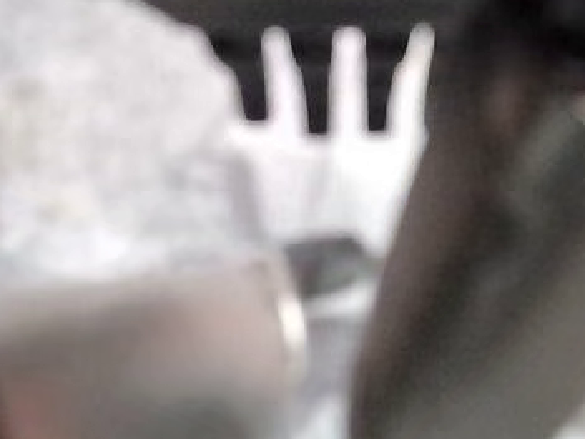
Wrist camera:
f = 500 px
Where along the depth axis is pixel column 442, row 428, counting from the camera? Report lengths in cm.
8.0 centimetres.
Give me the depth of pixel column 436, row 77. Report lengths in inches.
2.8 inches.
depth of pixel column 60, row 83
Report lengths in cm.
51.6 centimetres.
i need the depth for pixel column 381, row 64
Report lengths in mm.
133 millimetres.
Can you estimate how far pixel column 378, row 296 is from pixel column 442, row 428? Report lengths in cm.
2.3 centimetres.
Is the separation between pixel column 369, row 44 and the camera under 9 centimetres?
No.
